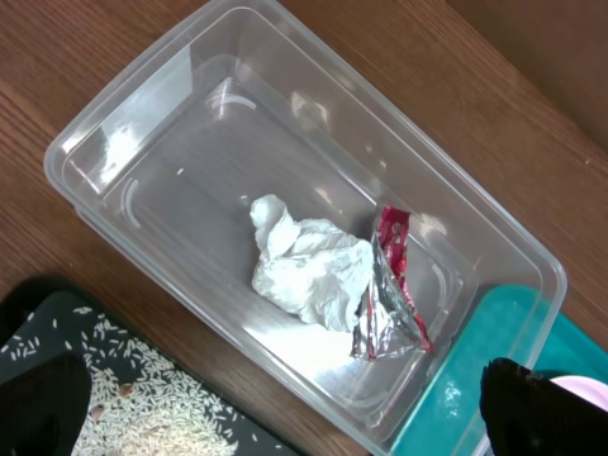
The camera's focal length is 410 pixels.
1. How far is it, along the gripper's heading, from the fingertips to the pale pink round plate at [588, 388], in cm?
20.9
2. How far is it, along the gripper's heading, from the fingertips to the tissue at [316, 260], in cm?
20.3
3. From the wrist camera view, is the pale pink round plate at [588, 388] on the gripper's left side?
Nope
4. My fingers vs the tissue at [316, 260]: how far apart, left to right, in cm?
right by 2.2
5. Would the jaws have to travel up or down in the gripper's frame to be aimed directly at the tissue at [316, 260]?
down
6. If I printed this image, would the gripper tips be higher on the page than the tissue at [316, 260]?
Nope
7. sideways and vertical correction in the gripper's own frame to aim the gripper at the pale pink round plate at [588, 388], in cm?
right by 28.4; down by 23.2
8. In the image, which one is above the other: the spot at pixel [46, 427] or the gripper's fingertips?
The gripper's fingertips
